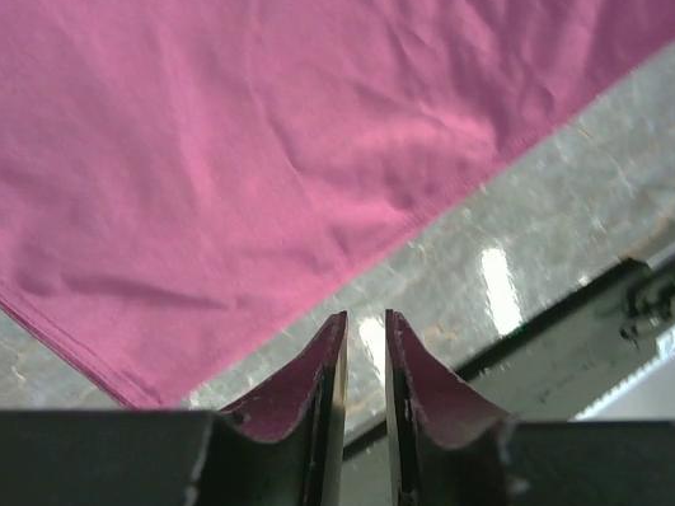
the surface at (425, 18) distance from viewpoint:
25.0 centimeters.
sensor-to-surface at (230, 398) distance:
28.6 centimeters.
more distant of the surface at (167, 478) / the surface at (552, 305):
The surface at (552, 305).
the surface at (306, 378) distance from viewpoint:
9.5 centimeters.
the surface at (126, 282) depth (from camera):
24.1 centimeters.
